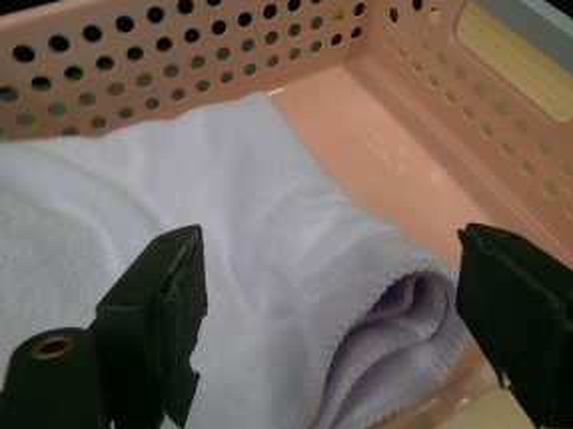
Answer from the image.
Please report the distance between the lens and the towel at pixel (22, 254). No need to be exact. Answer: About 15 centimetres
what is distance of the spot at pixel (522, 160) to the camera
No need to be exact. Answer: About 22 centimetres
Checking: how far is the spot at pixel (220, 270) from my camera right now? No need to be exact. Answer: About 17 centimetres
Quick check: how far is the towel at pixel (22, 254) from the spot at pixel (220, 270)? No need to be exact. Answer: About 7 centimetres
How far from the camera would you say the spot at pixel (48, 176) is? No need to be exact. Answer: About 18 centimetres
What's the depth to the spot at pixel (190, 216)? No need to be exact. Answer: About 18 centimetres
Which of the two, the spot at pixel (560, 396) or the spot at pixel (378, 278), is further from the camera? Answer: The spot at pixel (378, 278)
